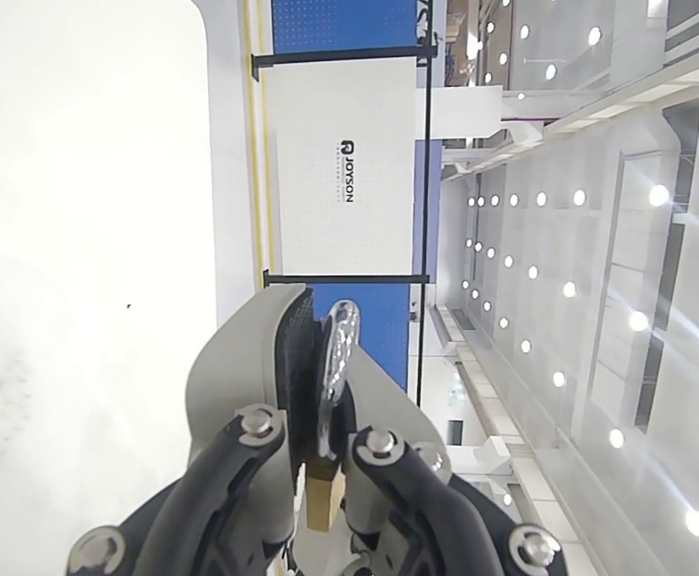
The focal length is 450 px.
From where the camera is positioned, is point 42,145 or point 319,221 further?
point 319,221

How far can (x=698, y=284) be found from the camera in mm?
7595

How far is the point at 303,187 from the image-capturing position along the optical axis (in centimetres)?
319.3

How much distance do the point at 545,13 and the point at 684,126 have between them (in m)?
4.66

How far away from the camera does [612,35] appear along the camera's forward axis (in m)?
9.20

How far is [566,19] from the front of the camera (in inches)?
405.90

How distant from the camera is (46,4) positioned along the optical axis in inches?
11.81

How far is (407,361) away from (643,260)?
293.09 inches

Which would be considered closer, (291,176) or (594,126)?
(291,176)

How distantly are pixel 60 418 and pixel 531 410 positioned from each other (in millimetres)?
11403

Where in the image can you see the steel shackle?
[340,365]

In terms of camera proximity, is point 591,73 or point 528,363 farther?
point 528,363

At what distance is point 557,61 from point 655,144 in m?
3.17

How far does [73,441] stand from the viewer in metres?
0.32

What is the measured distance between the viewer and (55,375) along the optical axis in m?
0.30

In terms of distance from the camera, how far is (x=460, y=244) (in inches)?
487.12

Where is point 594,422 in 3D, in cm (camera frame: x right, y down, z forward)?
(509.3, 278.2, 900.5)

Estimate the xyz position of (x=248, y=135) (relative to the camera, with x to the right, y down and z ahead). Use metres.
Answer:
(-0.661, -0.991, 2.956)
